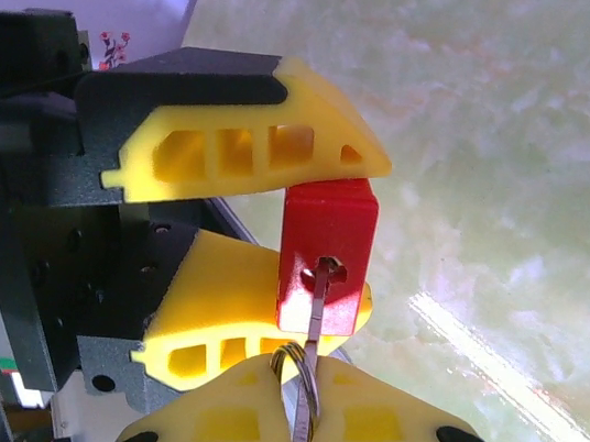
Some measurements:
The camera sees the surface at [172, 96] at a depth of 3.1 in.
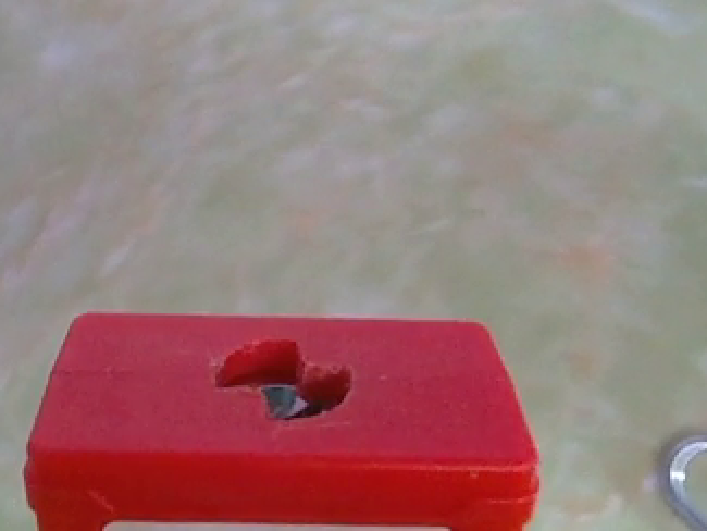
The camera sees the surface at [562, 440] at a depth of 15.1 in.
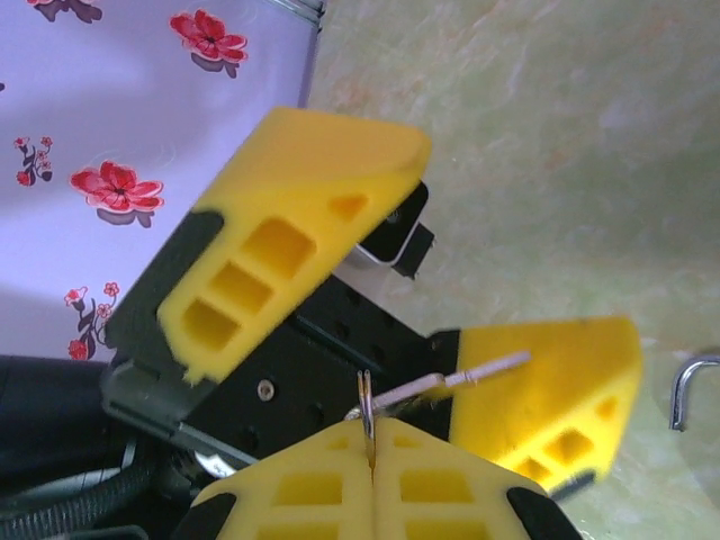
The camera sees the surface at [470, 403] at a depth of 5.1 in.
